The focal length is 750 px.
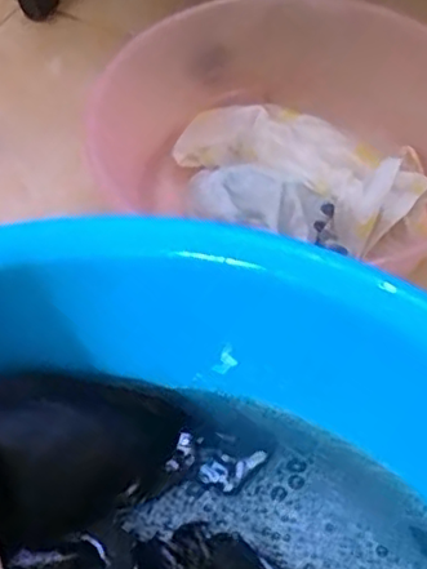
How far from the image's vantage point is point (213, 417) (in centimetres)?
41.8

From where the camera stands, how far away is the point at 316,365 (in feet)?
1.258

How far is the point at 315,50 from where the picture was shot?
2.075 ft

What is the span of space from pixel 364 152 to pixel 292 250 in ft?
0.848

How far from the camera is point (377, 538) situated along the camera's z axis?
37.3 cm

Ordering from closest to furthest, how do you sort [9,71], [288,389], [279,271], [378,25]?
[279,271], [288,389], [378,25], [9,71]

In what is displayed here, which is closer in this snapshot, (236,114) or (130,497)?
(130,497)

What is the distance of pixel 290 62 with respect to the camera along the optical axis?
0.656m

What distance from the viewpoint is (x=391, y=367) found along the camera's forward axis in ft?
1.165

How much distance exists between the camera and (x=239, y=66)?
69.5 centimetres

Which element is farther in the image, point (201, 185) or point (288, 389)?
point (201, 185)

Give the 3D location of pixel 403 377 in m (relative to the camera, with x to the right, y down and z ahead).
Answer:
(0.091, 0.044, 0.354)

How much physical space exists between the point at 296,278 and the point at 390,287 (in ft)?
0.149

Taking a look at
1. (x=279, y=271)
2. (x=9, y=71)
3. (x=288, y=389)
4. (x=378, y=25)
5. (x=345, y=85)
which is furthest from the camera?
(x=9, y=71)

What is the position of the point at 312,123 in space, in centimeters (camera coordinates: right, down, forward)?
(8.1, -13.2, 60.3)

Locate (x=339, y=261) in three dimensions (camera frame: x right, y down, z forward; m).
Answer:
(0.061, -0.011, 0.357)

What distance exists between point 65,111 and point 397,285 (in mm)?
425

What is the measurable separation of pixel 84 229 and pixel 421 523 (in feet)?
0.741

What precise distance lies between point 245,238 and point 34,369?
0.439 ft

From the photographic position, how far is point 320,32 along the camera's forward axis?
2.032ft

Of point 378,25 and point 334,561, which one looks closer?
point 334,561

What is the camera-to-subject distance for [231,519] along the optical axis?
0.381 meters

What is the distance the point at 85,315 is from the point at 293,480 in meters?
0.138
